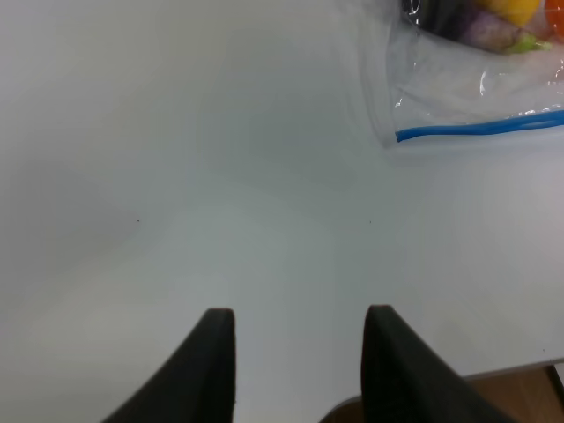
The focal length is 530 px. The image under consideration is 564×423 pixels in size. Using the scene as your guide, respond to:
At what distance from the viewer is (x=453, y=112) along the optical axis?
523mm

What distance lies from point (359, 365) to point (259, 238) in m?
0.122

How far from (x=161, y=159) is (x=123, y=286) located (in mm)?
122

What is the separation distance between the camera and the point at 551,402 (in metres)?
0.374

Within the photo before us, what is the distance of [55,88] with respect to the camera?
19.25 inches

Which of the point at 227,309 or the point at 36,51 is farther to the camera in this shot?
the point at 36,51

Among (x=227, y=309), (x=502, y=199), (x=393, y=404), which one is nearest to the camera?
(x=393, y=404)

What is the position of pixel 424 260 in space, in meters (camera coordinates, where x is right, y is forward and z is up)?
(0.108, 0.422, -0.036)

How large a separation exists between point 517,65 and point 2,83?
511 millimetres

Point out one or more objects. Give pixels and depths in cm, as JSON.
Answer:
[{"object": "bag", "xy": [459, 84], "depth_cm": 54.9}]

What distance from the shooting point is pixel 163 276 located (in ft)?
1.286

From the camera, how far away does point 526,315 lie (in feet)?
1.321

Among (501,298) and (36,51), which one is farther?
(36,51)

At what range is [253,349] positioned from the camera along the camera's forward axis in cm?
36.7

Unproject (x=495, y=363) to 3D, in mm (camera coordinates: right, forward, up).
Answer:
(146, 378, -104)

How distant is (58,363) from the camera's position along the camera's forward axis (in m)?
0.349

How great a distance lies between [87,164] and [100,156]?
0.041 ft

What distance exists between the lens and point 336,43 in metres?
0.567
